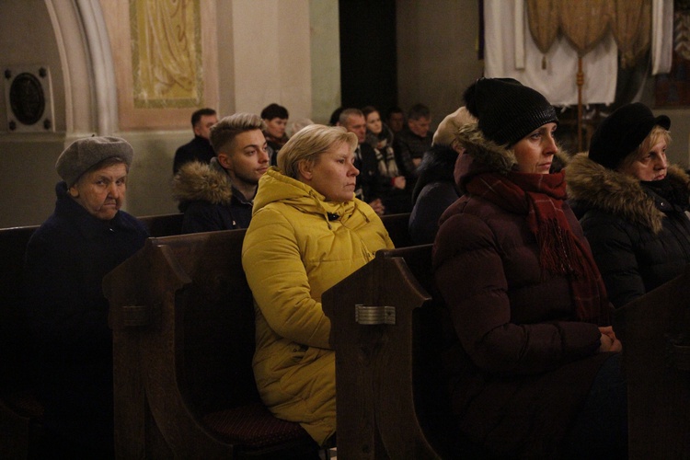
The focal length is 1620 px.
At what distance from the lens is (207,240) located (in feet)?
17.9

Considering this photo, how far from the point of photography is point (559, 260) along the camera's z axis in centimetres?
443

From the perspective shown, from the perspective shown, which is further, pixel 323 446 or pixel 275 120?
pixel 275 120

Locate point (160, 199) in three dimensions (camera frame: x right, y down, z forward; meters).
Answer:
(-1.39, -0.23, 12.26)

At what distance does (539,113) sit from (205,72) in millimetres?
8434

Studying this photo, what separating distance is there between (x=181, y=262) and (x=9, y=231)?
1.24 metres

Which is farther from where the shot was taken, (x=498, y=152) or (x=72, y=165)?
(x=72, y=165)

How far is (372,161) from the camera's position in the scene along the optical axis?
12980 millimetres

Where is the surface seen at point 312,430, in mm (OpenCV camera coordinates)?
(-103, 629, 5097)

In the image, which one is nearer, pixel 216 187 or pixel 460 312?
pixel 460 312

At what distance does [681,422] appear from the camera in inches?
155

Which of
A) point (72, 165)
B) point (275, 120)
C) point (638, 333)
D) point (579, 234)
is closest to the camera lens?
point (638, 333)

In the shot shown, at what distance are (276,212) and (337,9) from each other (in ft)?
33.1

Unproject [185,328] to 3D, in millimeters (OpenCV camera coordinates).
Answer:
(-527, 326, 5351)

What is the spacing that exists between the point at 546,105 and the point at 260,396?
1524mm

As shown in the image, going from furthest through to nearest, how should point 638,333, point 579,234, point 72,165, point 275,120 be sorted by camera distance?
point 275,120, point 72,165, point 579,234, point 638,333

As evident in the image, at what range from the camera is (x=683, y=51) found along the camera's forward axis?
1413 centimetres

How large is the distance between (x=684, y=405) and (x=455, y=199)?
2.61m

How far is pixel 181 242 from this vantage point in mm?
5336

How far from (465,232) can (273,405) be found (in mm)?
1266

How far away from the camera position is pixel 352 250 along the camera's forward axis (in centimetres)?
536

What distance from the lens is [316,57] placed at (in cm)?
1504

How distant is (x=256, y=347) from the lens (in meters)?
5.49
